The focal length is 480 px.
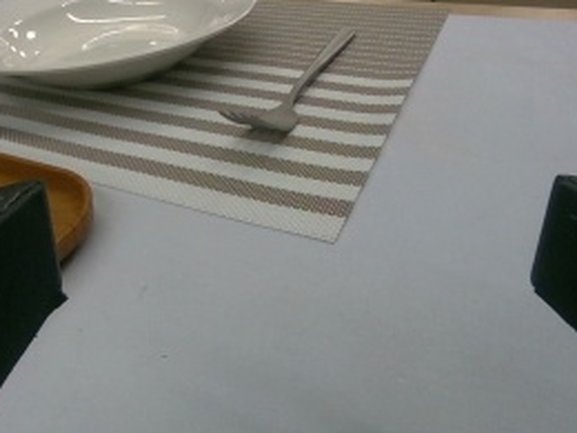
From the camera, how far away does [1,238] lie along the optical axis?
69mm

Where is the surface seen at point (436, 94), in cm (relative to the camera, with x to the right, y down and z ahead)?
(8.5, -7.1, 28.3)

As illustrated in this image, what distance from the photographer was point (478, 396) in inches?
5.45

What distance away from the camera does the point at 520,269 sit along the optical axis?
0.174m

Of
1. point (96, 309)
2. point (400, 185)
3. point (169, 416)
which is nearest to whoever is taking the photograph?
point (169, 416)

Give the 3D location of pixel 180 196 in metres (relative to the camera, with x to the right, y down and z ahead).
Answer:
(-0.049, -0.009, 0.217)

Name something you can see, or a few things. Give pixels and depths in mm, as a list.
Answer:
- plate (100, 23): 382 mm

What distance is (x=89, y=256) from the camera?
189mm

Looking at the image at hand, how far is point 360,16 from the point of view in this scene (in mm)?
401

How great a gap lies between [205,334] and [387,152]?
130 millimetres

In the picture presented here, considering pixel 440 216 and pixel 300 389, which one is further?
pixel 440 216

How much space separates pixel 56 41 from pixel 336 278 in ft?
1.029

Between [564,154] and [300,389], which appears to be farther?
[564,154]

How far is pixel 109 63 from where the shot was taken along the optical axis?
10.35 inches

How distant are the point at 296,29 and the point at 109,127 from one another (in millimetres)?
185

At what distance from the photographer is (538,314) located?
0.523ft

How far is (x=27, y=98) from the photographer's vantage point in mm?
304

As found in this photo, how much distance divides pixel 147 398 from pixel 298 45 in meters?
0.283
